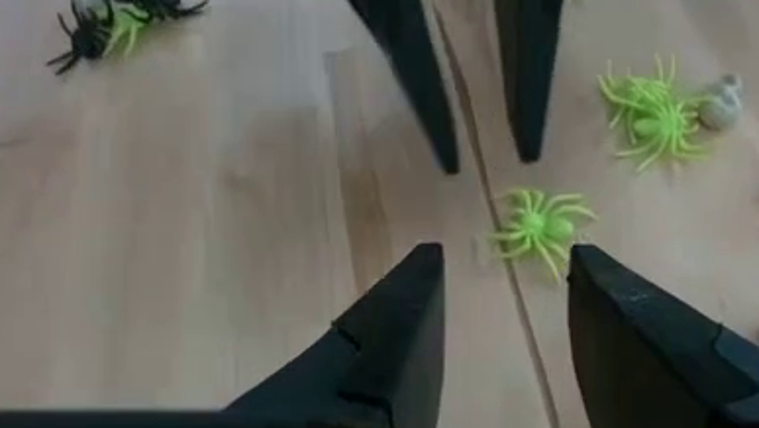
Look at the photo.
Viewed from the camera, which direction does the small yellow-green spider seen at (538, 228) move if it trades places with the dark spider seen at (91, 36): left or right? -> left
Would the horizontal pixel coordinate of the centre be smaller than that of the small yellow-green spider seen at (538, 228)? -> yes
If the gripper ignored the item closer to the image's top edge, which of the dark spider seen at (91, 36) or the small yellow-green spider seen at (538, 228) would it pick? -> the small yellow-green spider
